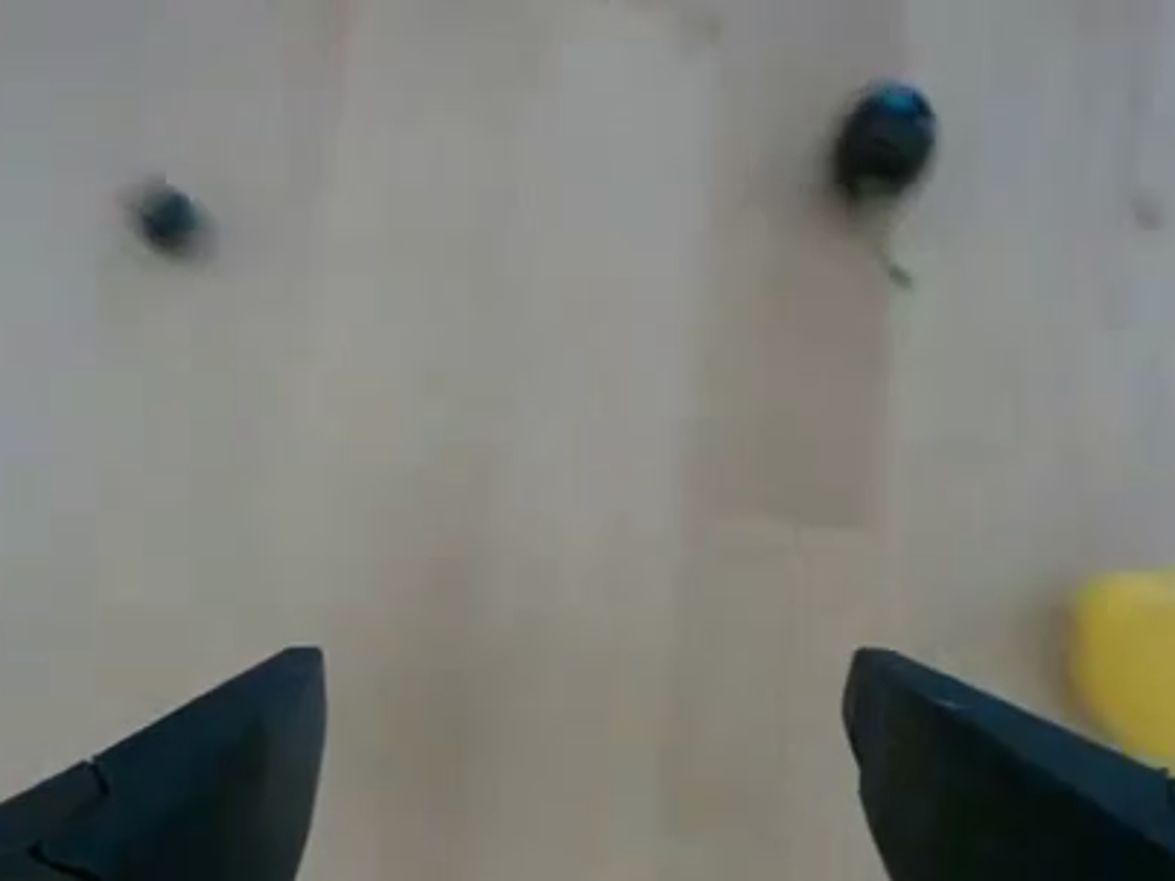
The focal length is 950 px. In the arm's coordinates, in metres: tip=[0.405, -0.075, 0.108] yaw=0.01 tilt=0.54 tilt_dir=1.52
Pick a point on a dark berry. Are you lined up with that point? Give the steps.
Dark berry: pixel (884, 141)
Spot straight below the gripper: (508, 704)
Error right in the picture ~ 0.087 m
Error up in the picture ~ 0.127 m
Picture right, in the arm's axes = (cos(yaw), sin(yaw)) = (cos(0.01), sin(0.01)) = (1.000, 0.010)
Picture up, in the arm's axes = (-sin(yaw), cos(yaw)) = (-0.010, 1.000)
Move = error right * picture right + error up * picture up = 0.087 * (1.000, 0.010) + 0.127 * (-0.010, 1.000) = (0.086, 0.128) m
New position = tip + move = (0.405, -0.075) + (0.086, 0.128) = (0.491, 0.053) m
Distance to move = sqrt(0.086**2 + 0.128**2) = 0.154 m
Lined up (within 0.02 m)? 0.154 >= 0.02, so no
